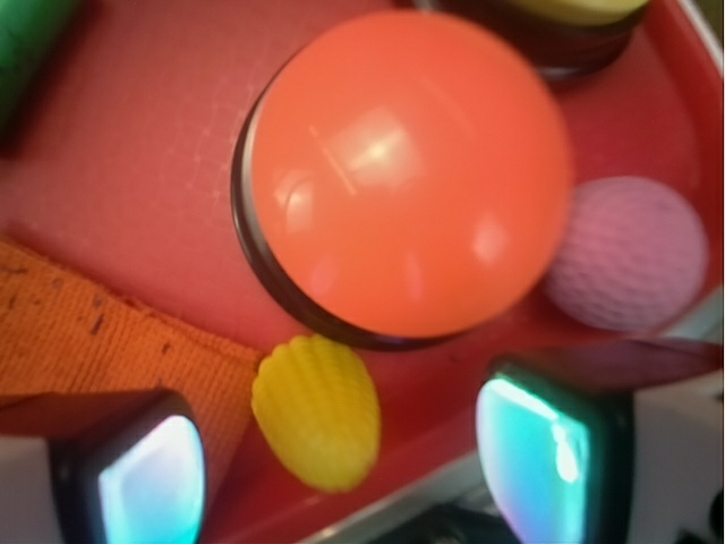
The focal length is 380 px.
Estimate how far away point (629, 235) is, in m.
0.079
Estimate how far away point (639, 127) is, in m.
0.120
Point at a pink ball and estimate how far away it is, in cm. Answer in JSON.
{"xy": [629, 256], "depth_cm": 7.9}
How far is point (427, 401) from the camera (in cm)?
10.7
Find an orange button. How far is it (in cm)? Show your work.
Position in the image: (402, 171)
Edge pixels: (263, 104), (555, 243)
Apparent size = √((555 − 263)² + (243 − 104)²) = 323 px
True size ≈ 6.9 cm
Distance = focal length × true size / apparent size = 380 × 6.9 / 323 = 8.1 cm
